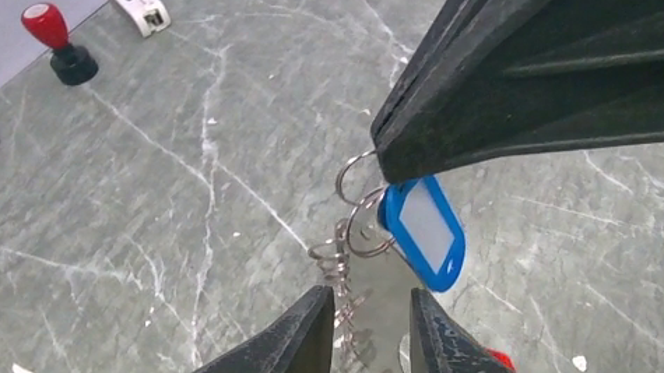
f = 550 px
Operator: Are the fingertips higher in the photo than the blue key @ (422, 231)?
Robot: no
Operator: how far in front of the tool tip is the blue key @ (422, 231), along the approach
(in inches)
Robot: 0.7
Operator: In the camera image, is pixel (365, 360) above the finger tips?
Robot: no
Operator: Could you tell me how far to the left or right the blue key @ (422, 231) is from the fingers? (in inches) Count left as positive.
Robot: -0.3
